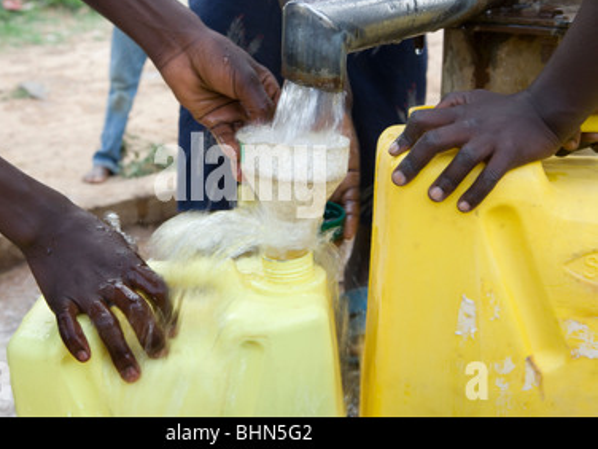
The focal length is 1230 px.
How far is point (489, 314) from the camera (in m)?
1.09
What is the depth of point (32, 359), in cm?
107.0
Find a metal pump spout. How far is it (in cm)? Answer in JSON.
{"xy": [376, 21], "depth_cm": 114.3}
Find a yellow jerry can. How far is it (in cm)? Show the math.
Position in the image: (209, 352)
Opposite edges: (11, 381), (333, 327)
Size in pixels = sqrt((333 - 11)^2 + (381 - 327)^2) = 326 px
Actual size ≈ 28.3 cm
Depth = focal length * actual size / size in pixels = 1230 * 28.3 / 326 = 106.8 cm
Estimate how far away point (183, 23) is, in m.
1.33
